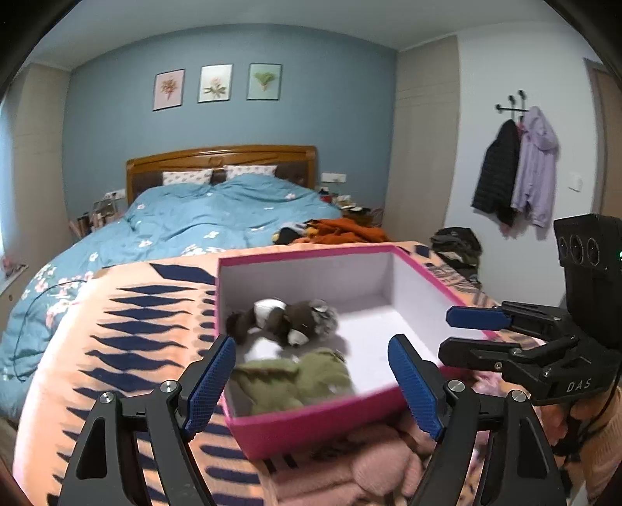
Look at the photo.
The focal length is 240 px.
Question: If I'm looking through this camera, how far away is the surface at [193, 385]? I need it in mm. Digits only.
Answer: 71

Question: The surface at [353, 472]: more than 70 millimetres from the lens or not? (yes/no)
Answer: yes

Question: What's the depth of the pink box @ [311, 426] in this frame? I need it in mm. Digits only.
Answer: 156

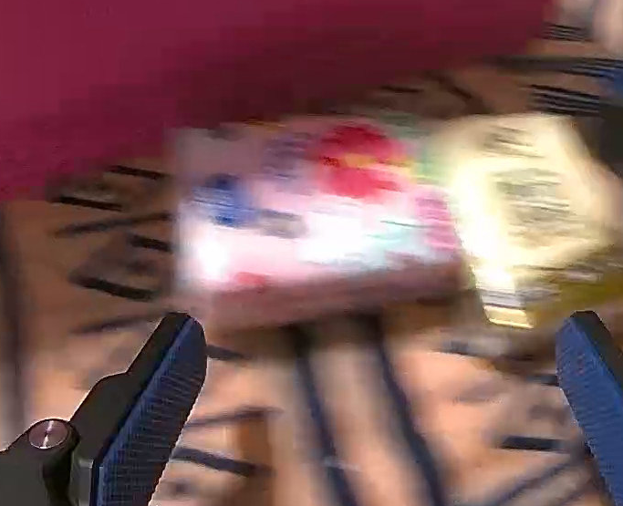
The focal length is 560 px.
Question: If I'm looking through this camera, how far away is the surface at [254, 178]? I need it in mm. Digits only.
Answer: 147

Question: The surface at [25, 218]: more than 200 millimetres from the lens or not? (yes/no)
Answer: no

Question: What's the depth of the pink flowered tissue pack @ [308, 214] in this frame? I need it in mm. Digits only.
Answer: 143

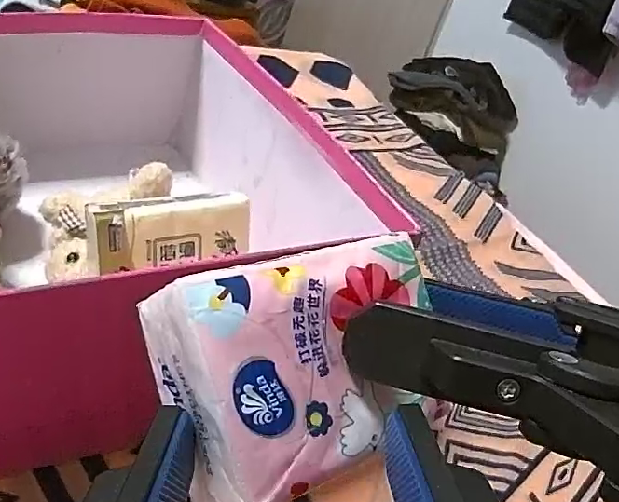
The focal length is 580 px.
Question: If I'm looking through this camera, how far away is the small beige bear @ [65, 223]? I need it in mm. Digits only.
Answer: 285

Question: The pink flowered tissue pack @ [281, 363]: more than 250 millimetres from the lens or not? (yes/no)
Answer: no

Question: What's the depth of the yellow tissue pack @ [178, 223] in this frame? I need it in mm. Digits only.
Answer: 241

